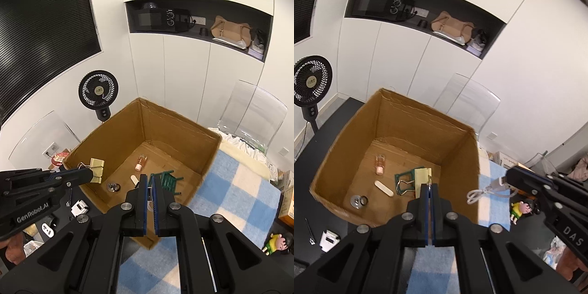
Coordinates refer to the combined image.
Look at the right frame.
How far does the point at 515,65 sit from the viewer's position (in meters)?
0.89

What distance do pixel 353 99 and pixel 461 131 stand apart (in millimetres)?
488

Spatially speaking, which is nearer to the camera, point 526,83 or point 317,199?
point 317,199

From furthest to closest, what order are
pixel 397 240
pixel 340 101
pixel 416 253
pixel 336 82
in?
pixel 340 101, pixel 336 82, pixel 416 253, pixel 397 240

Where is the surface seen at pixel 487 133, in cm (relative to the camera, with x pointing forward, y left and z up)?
(151.0, -50.5, 15.0)

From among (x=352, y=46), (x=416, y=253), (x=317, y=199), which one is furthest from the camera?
(x=352, y=46)

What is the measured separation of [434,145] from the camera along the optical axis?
45.8 cm

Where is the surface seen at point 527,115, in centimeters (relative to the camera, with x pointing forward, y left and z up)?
(123.2, -88.5, 31.7)

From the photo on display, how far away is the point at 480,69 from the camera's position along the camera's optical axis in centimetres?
98.9

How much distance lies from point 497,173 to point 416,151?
1.358 feet

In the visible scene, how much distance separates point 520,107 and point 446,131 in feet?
3.73

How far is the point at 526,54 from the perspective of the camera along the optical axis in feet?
2.59

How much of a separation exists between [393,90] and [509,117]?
45.92 inches

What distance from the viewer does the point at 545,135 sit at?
4.463 feet

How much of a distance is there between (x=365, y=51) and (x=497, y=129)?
1504mm

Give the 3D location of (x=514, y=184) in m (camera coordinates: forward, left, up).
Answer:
(0.131, -0.077, -0.038)

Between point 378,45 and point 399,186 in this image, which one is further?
point 378,45

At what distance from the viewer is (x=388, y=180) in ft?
1.32

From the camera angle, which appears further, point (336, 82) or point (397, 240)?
point (336, 82)

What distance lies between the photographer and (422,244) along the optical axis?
6.6 centimetres

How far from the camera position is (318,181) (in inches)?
5.84

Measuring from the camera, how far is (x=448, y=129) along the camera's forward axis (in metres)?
0.40

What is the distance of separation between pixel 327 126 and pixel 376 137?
0.690ft
